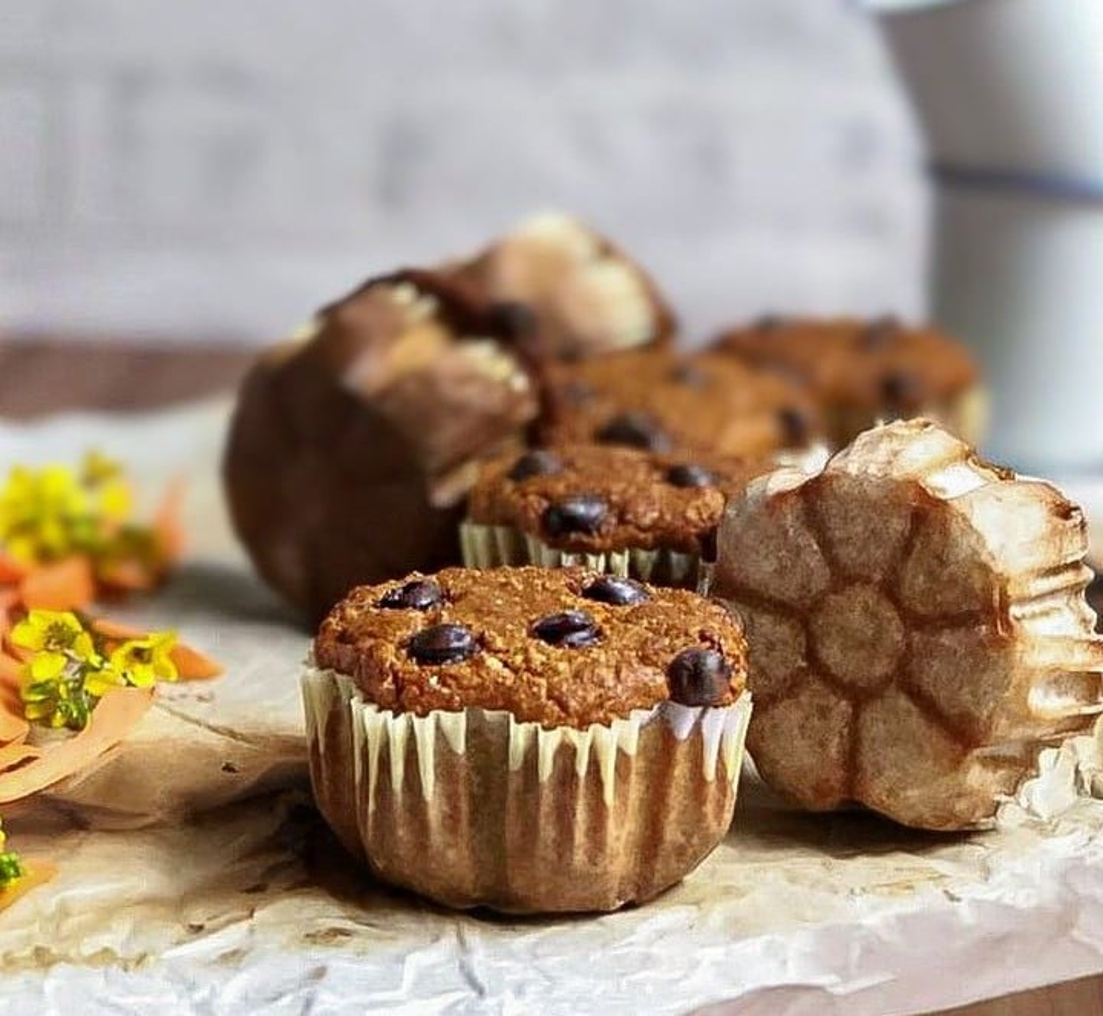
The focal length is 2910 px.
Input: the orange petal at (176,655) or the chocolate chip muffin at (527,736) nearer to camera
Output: chocolate chip muffin
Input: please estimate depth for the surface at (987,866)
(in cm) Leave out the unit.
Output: 43.7
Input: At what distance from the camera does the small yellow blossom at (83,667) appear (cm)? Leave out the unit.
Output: 46.1
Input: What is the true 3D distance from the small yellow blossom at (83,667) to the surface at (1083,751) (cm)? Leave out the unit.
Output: 16.2
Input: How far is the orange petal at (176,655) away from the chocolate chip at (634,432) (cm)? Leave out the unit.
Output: 9.9
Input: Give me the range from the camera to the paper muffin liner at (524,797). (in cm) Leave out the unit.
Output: 41.6
